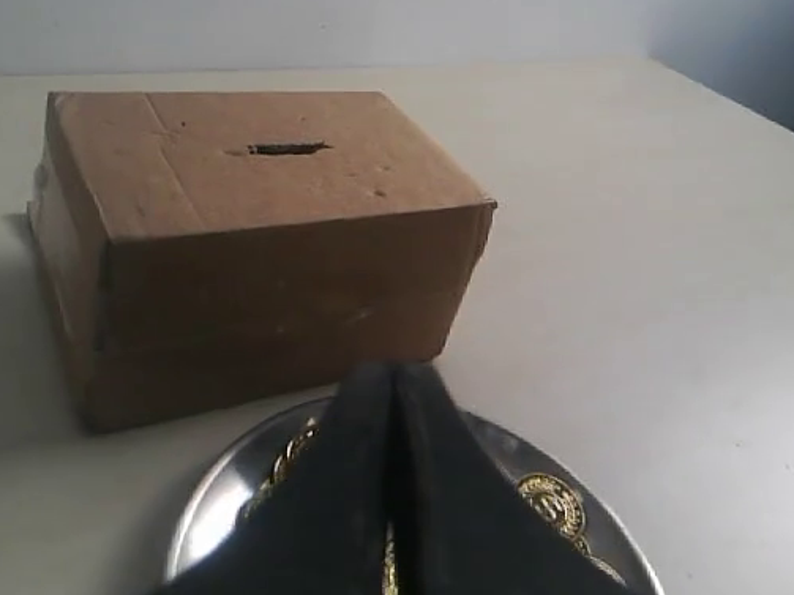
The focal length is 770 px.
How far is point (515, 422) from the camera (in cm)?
41.1
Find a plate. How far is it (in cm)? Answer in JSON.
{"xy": [213, 508], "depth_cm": 31.4}
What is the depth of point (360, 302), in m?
0.380
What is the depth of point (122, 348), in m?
0.321
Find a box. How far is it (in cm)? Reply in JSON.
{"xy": [253, 248], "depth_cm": 32.8}
